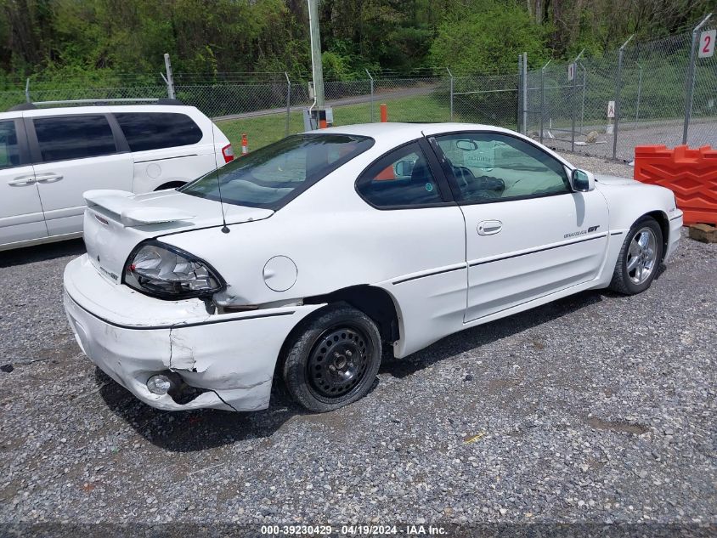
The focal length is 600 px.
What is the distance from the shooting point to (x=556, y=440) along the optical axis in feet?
10.2

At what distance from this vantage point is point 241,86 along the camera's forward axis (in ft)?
54.9

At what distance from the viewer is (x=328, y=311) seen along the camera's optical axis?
3.25 meters

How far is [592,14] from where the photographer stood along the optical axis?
3067 centimetres

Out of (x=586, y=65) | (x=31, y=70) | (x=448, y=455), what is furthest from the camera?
(x=31, y=70)

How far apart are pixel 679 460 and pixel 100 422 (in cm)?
309

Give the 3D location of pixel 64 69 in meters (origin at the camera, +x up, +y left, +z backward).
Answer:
(9.16, 13.51, -27.40)

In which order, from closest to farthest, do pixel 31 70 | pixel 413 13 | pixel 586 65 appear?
pixel 586 65 < pixel 31 70 < pixel 413 13

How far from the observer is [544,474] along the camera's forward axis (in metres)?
2.85

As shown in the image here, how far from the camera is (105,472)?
2.99m

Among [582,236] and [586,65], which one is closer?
[582,236]

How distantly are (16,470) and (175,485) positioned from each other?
869mm

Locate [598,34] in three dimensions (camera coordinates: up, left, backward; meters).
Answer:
(12.12, -12.41, -30.88)

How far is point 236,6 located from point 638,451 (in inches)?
1203

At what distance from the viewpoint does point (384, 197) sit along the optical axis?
3531 mm

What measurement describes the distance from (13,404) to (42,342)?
99 centimetres

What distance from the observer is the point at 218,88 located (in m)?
17.1

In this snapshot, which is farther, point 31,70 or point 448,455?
point 31,70

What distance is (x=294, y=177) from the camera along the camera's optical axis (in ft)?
11.6

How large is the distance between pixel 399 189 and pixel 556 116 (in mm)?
17867

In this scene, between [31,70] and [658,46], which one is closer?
[658,46]

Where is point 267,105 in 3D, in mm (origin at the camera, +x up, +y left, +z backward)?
(4887, 2737, -17889)

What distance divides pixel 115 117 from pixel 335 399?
17.7 ft
